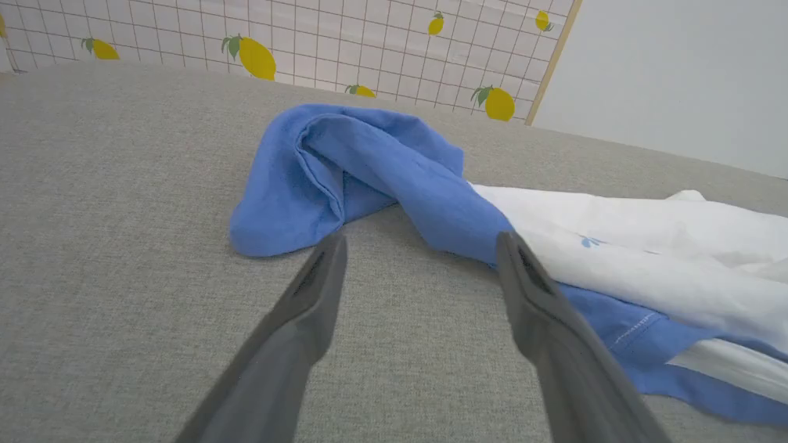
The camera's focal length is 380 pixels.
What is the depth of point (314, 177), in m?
0.226
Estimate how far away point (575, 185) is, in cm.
35.0
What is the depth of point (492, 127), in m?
0.430
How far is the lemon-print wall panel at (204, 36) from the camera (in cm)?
86.1
